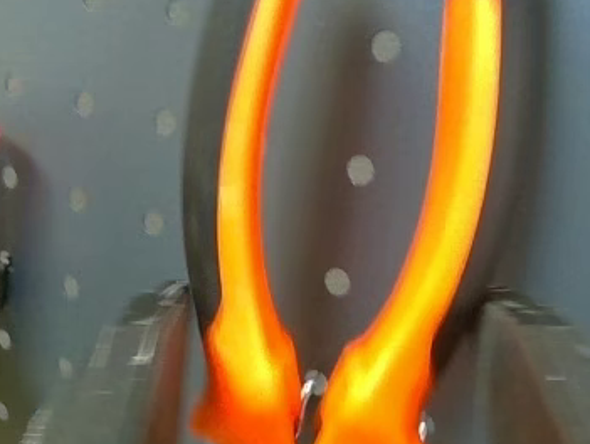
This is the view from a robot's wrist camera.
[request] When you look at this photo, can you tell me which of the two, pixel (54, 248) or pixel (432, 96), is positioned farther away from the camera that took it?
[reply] Pixel (54, 248)
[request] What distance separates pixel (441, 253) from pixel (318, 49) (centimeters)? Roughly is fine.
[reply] 5 centimetres
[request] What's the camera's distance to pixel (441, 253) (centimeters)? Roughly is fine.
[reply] 12 centimetres
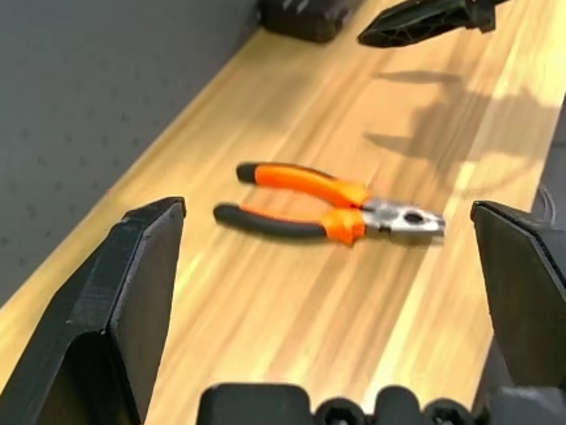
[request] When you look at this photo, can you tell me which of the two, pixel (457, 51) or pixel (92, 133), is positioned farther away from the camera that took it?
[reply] Pixel (457, 51)
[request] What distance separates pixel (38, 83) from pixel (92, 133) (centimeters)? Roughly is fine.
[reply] 6 centimetres
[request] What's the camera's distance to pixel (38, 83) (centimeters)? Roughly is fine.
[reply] 31 centimetres
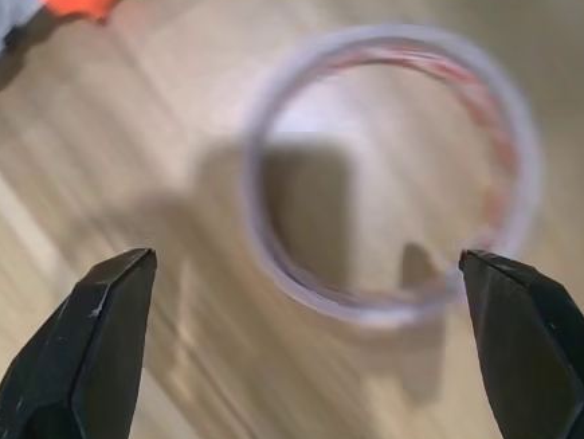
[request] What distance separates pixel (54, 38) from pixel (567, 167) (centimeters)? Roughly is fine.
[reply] 16 centimetres
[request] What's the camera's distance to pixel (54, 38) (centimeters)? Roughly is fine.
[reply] 16 centimetres
